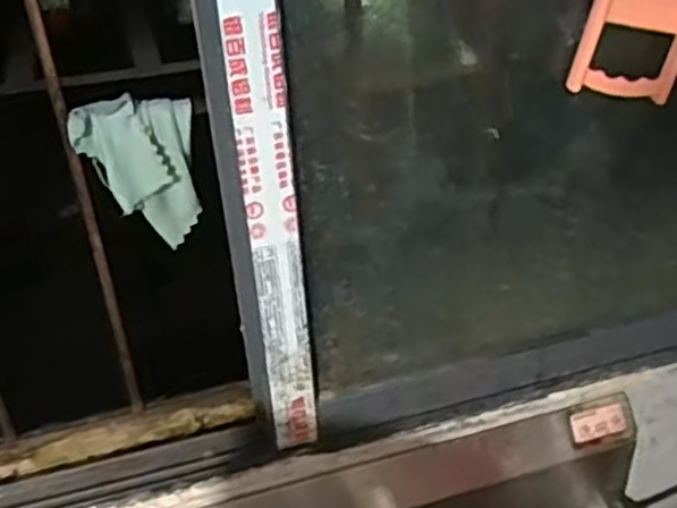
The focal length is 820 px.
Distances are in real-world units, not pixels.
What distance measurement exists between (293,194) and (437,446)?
347 mm

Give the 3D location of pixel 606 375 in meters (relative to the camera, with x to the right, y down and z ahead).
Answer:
(0.303, 0.138, 0.922)

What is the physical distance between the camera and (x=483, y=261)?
79.2 cm

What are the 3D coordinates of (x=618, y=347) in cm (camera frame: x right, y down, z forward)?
(31.4, 10.5, 91.1)

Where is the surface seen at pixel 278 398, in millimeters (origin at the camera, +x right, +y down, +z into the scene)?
(-58, 140, 801)

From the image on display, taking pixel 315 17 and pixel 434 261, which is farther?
pixel 434 261

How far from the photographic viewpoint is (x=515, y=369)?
88.5cm

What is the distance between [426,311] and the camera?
0.81 meters

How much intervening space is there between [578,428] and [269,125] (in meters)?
0.49

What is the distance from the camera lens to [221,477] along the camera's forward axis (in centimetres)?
82.3

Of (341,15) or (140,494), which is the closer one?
(341,15)

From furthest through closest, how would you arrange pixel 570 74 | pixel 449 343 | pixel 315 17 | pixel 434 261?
pixel 449 343 > pixel 434 261 > pixel 570 74 > pixel 315 17

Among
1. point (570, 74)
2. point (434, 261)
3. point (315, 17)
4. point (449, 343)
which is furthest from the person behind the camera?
point (449, 343)

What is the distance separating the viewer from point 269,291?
2.382 feet

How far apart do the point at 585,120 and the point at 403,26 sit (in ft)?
0.61

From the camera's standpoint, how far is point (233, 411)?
937 millimetres

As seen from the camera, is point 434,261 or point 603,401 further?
point 603,401

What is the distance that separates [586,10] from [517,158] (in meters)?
0.14

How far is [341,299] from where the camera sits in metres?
0.77

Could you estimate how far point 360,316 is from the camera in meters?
0.80

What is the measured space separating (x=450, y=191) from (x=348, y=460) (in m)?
0.30

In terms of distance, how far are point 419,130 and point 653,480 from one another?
0.59 metres

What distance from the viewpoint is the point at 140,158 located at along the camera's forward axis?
2.382ft
